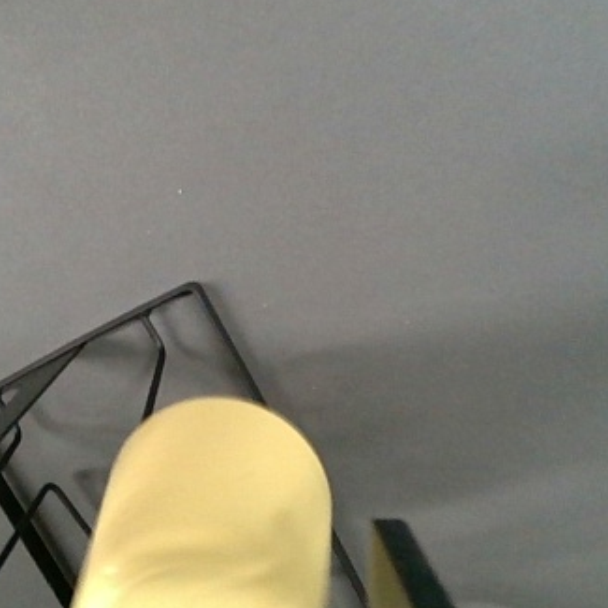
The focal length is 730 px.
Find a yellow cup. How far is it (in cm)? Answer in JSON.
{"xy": [202, 590], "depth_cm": 15.7}
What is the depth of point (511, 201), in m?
0.293
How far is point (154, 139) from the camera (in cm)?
30.4
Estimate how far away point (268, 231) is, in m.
0.307
